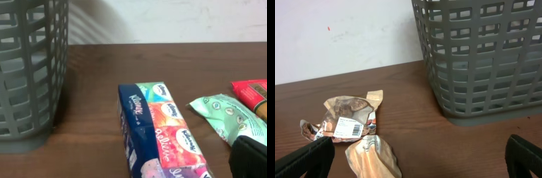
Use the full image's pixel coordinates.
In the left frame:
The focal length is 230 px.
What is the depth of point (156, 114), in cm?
28.9
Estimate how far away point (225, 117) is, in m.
0.323
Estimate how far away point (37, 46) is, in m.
0.232
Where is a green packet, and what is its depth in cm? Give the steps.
Pixel: (227, 116)
Endpoints: (227, 143), (252, 112)
Size in pixels = √((252 − 227)² + (143 − 112)²) = 40 px
True size ≈ 5.4 cm
Depth = focal length × true size ÷ size in pixels = 230 × 5.4 ÷ 40 = 31.1 cm
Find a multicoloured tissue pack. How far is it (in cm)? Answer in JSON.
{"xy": [164, 145], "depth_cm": 24.1}
